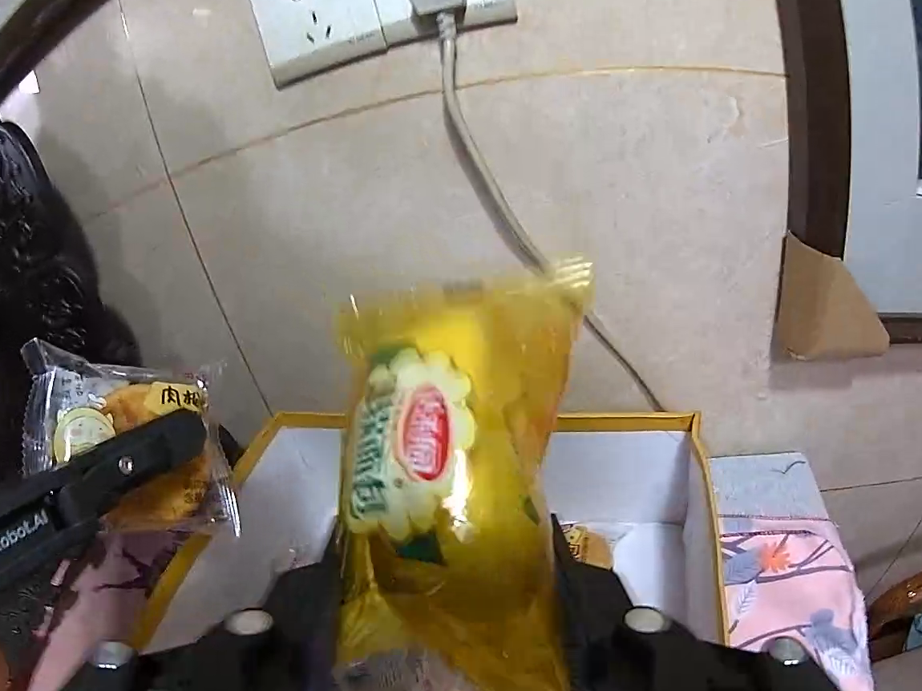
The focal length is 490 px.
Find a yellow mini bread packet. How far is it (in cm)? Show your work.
Location: (461, 373)
Opposite edges: (341, 492), (542, 497)
Size in the image = sqrt((542 - 341)**2 + (497 - 492)**2) = 201 px
Real size ~ 3.9 cm
Distance = focal length * real size / size in the image = 490 * 3.9 / 201 = 9.5 cm
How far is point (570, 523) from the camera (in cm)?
37.8
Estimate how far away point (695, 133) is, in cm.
25.4
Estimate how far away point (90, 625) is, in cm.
37.1
